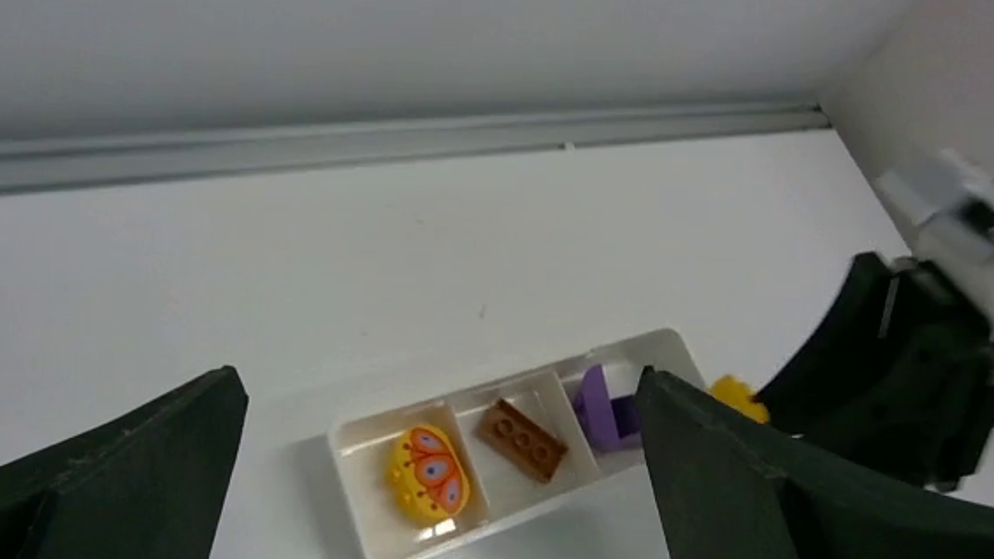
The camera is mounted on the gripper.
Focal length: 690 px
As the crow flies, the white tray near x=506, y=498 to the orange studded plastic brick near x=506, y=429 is 0.05 m.
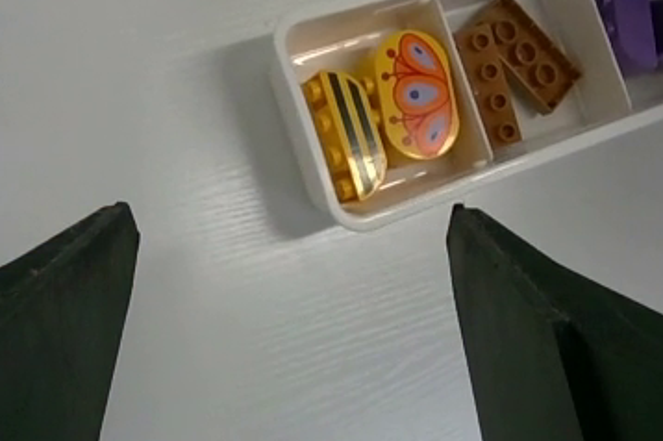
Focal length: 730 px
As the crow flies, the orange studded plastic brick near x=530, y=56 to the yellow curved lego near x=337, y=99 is 0.12 m.
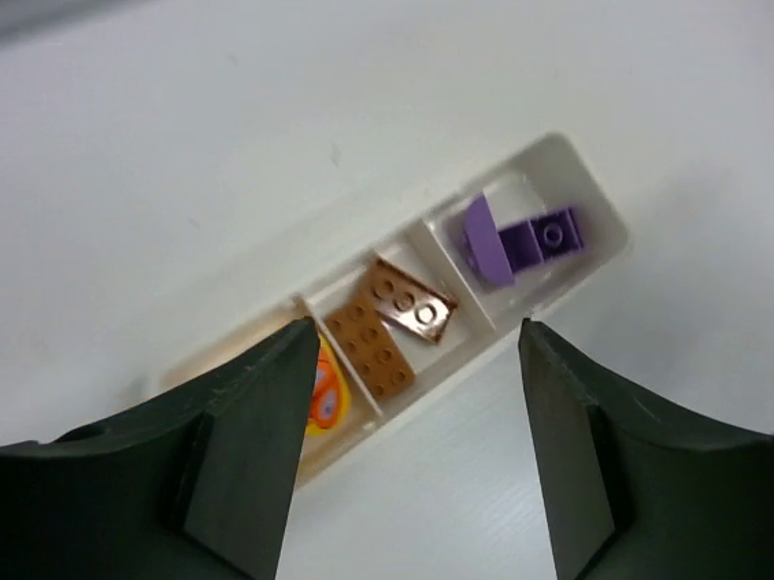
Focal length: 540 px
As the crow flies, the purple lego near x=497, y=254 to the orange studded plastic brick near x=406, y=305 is 0.07 m.
